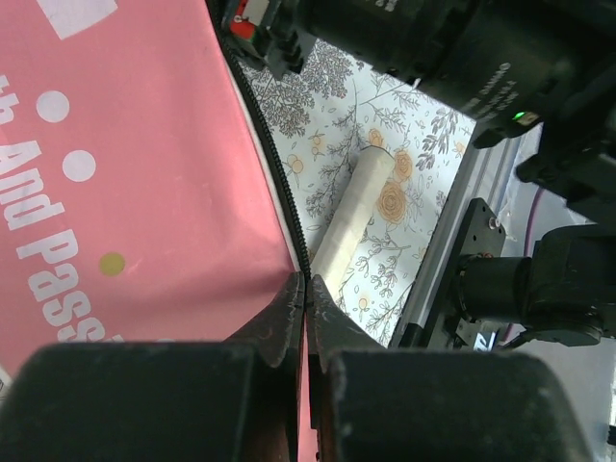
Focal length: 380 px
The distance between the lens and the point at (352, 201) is 0.285 m.
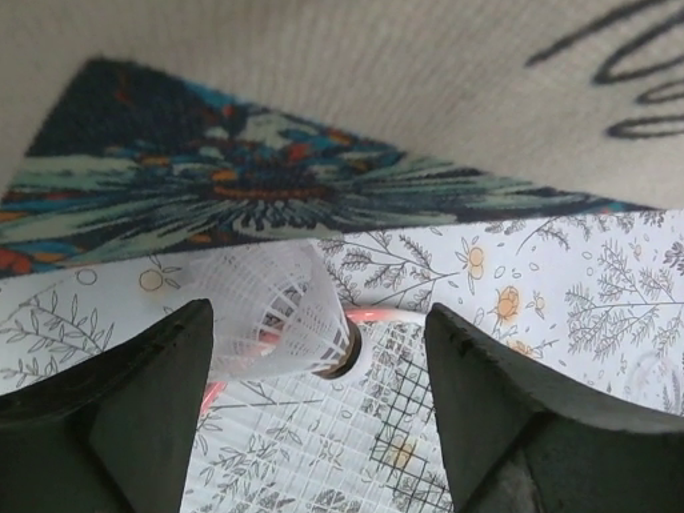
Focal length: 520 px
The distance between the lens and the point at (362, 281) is 0.246 m.
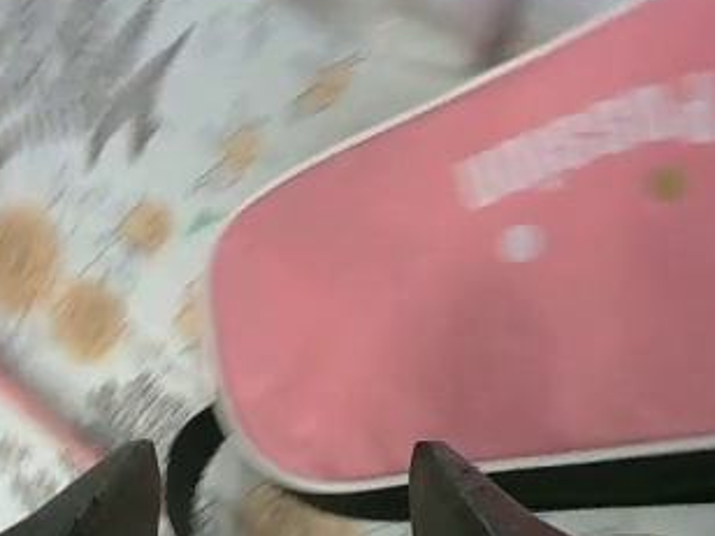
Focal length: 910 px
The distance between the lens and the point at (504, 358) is 0.238 m.
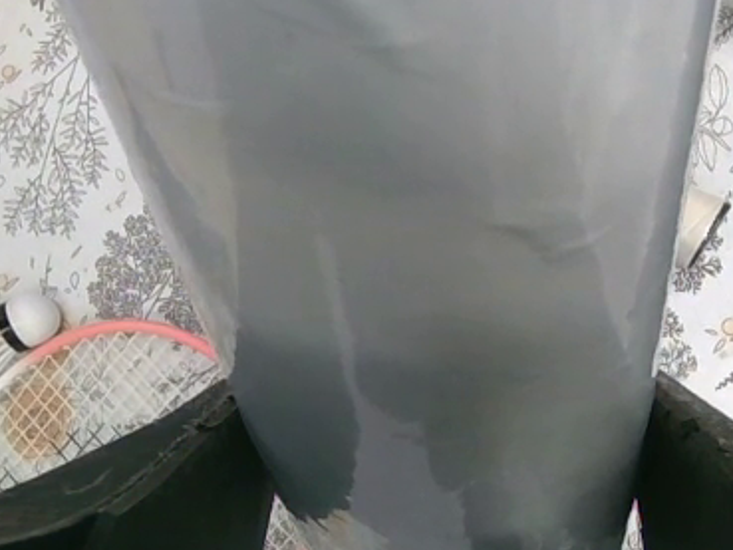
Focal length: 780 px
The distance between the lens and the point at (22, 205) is 0.440 m.
